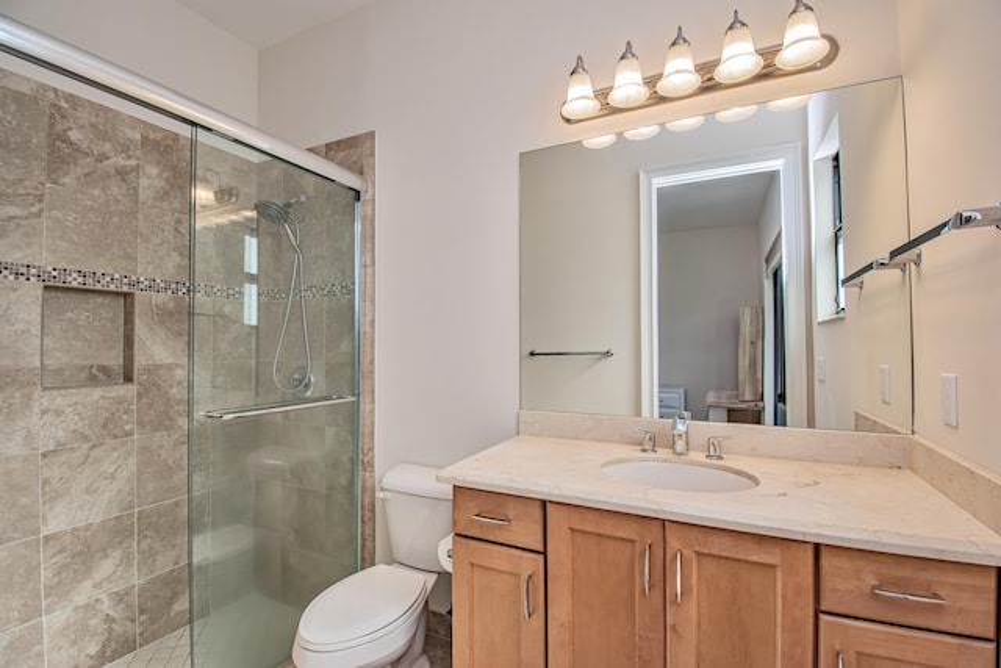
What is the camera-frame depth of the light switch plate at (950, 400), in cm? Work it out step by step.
Opposite edges: (949, 373), (950, 427)
Real size across the view ≈ 12.7 cm
Apparent size = √((950 − 949)² + (427 − 373)²) = 54 px
Focal length ≈ 460 px
Distance from the camera = focal length × real size ÷ apparent size = 460 × 12.7 ÷ 54 = 108.2 cm
